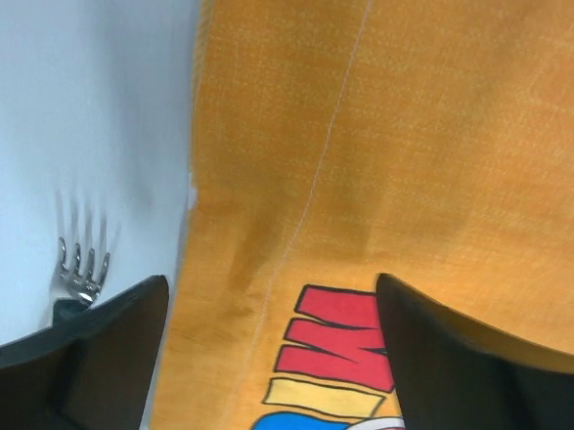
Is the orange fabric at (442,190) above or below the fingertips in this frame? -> above
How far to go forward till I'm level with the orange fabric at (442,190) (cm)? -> 3.0 cm
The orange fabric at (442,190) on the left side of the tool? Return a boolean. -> false
